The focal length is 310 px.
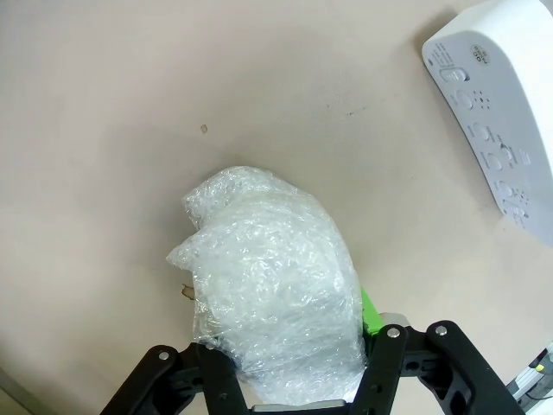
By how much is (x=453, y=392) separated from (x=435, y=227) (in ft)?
0.389

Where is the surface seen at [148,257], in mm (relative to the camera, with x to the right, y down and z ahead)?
(-75, 27, 173)

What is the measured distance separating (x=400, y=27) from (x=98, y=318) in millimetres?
263

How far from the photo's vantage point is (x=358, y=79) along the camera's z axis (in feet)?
0.483

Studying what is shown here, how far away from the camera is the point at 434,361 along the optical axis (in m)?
0.091

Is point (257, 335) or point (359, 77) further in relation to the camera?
point (359, 77)

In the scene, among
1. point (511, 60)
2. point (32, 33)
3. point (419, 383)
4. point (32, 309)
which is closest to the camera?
point (511, 60)

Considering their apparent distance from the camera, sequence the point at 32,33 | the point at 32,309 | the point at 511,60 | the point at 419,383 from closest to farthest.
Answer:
the point at 511,60, the point at 32,33, the point at 32,309, the point at 419,383

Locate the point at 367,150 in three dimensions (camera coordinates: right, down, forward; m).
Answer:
(0.049, -0.032, 0.160)

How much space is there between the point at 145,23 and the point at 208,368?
15.8 cm

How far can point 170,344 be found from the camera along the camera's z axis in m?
0.196

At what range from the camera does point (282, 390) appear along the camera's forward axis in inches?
4.19

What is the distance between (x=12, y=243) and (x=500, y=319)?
15.47 inches

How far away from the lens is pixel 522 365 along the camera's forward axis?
24.7 centimetres

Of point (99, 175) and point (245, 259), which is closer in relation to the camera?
point (245, 259)

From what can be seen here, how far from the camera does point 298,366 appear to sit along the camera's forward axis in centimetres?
10.5

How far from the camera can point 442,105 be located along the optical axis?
0.502ft

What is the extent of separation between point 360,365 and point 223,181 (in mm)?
94

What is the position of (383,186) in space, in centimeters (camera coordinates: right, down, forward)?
(6.0, -1.4, 16.7)

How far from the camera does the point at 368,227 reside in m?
0.174

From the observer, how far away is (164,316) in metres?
0.187

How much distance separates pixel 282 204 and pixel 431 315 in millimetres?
162

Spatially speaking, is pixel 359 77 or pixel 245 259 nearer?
pixel 245 259
